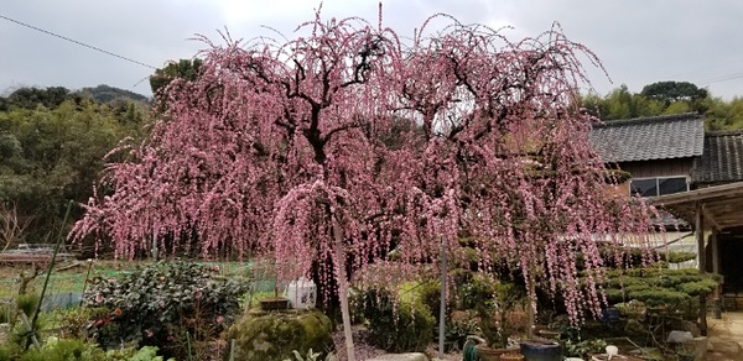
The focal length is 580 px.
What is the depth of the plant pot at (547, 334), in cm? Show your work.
Opposite edges: (537, 332), (559, 335)
True size ≈ 27.7 cm
Size in pixels = √((559 - 537)² + (335 - 332)²) = 22 px
Distance = focal length · true size / size in pixels = 580 · 27.7 / 22 = 730.3 cm
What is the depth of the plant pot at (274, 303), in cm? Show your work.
Opposite edges: (259, 304), (289, 303)
True size ≈ 29.6 cm
Size in pixels = √((289 - 259)² + (304 - 303)²) = 30 px
Distance = focal length · true size / size in pixels = 580 · 29.6 / 30 = 572.3 cm
